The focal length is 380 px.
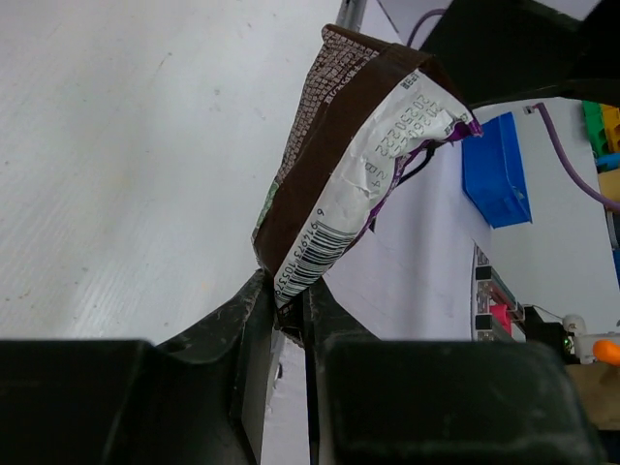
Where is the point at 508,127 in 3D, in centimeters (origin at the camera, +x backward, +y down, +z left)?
(-90.6, -26.2, -49.4)

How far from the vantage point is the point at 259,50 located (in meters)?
0.39

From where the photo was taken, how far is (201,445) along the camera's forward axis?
2.31 inches

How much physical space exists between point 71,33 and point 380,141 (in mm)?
251

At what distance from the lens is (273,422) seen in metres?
0.32

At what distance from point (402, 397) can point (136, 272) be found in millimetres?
254

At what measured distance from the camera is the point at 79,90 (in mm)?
247

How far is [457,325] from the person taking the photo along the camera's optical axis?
67.6 centimetres

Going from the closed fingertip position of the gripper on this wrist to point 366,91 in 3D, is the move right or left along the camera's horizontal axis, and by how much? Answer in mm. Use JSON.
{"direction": "right", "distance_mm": 23}

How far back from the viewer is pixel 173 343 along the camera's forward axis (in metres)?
0.08

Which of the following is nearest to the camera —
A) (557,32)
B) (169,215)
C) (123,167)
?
(557,32)

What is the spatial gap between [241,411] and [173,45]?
31.7cm

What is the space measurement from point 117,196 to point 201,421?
0.759 ft

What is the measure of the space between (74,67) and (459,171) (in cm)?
75.5

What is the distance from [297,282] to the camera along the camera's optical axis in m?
0.12

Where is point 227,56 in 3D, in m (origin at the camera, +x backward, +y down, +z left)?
(-0.352, -0.167, 0.070)

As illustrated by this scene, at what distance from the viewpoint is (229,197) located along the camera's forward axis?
12.84 inches

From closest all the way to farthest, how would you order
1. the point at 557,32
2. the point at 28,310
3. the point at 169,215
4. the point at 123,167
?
the point at 557,32 → the point at 28,310 → the point at 123,167 → the point at 169,215

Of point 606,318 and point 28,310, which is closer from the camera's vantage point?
point 28,310

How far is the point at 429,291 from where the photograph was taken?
1.996ft

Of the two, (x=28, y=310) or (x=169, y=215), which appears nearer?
(x=28, y=310)

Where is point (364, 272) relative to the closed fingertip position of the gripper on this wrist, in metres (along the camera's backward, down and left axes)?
(-0.317, 0.028, -0.081)

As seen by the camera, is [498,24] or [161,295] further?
[161,295]

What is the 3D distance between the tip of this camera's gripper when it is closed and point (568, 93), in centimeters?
14.5

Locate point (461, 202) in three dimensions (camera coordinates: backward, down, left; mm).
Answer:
(-798, -70, -335)

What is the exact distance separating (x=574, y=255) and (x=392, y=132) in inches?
91.63

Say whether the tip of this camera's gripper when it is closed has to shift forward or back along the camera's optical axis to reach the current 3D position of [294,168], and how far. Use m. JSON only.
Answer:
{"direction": "back", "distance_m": 0.029}
